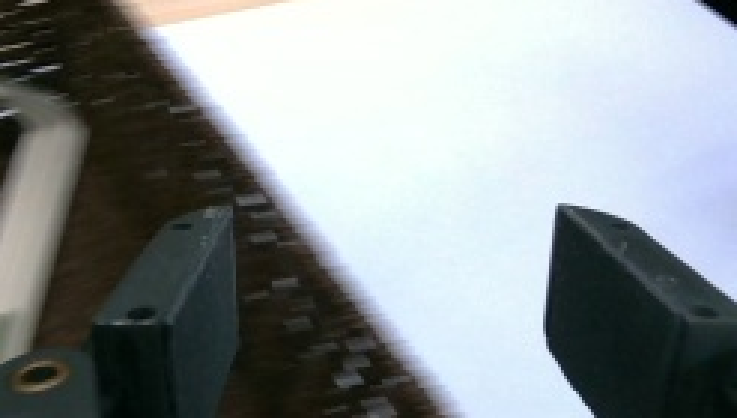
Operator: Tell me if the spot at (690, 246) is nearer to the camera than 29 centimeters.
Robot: no
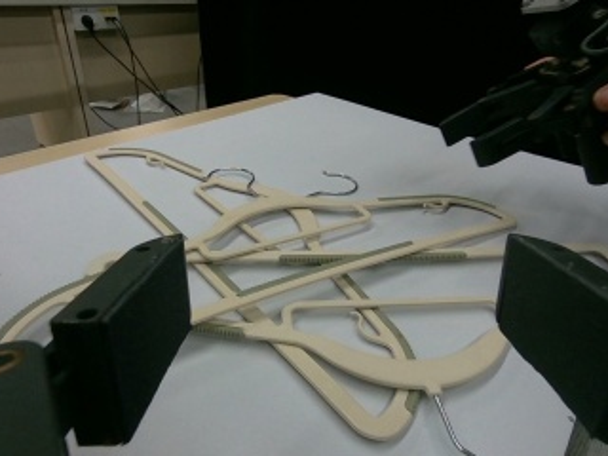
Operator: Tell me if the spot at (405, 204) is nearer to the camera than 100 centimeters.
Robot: yes
